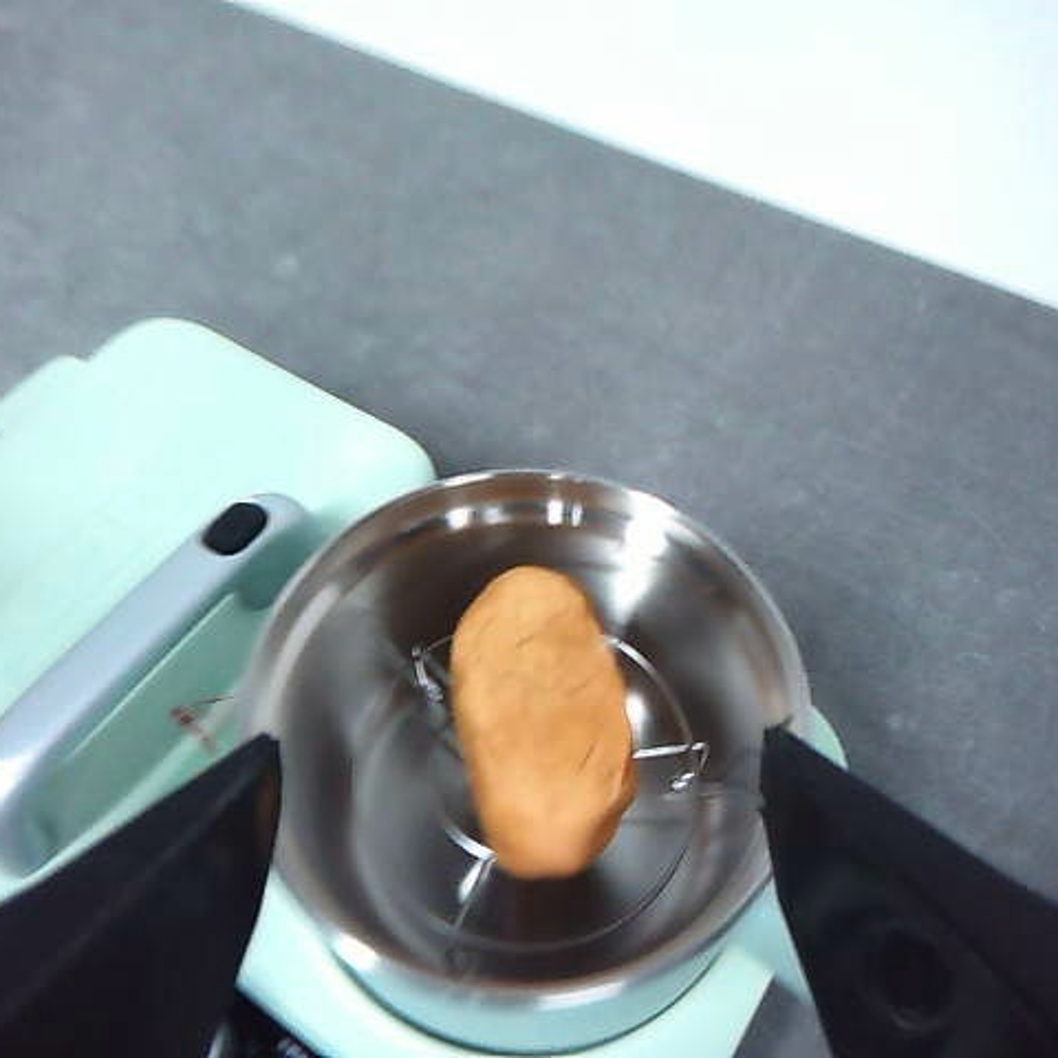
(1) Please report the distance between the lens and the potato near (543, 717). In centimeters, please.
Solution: 27.1 centimeters.
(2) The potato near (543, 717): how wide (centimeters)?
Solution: 4.7 centimeters.
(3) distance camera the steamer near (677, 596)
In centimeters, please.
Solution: 29.6 centimeters.
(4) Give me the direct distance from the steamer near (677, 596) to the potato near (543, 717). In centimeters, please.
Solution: 5.7 centimeters.
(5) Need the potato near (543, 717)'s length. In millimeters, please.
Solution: 88 millimeters.
